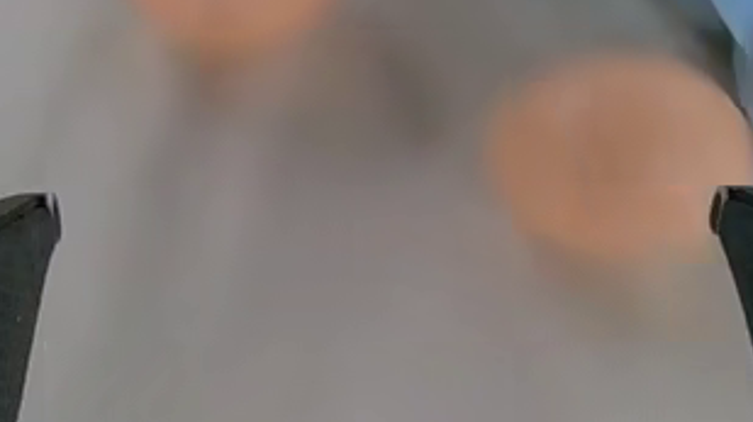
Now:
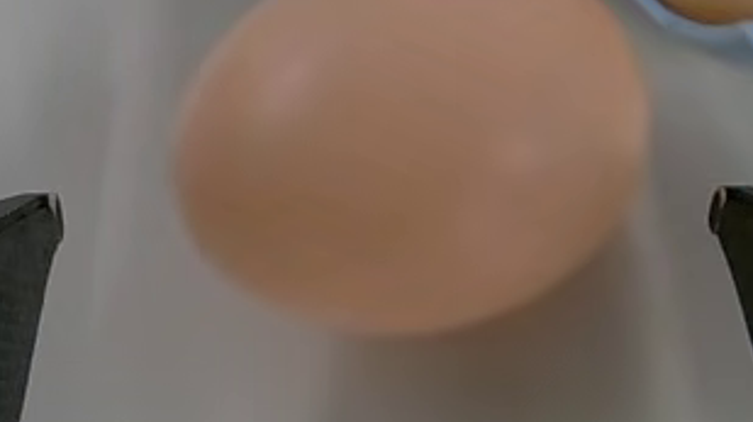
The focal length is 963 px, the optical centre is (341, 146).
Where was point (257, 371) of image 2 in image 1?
[525, 249]
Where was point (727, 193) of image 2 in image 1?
on the gripper
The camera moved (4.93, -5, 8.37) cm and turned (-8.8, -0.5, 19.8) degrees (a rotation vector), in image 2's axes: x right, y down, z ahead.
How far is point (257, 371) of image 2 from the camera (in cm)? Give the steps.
Same point in image 1: (525, 249)
Lens distortion: small
Without the rotation = (525, 249) rotated by (8.8, 0.5, -19.8) degrees = (532, 34)
Parallax in y = 34 − 371 = -337 px
Pixels from centre = 34 − 146 = -112 px
Depth = (focal length × move down − pixels from centre × move ahead) / parallax = (963 × (-5) − (-112) × 8.37) / (-337) = (-4815 − (-937.44)) / (-337) = -3877.56 / (-337) = 11.5 cm
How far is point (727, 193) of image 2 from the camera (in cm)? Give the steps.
Same point in image 1: it moves with the camera, so can't triangulate
Depth ≈ 10.1 cm
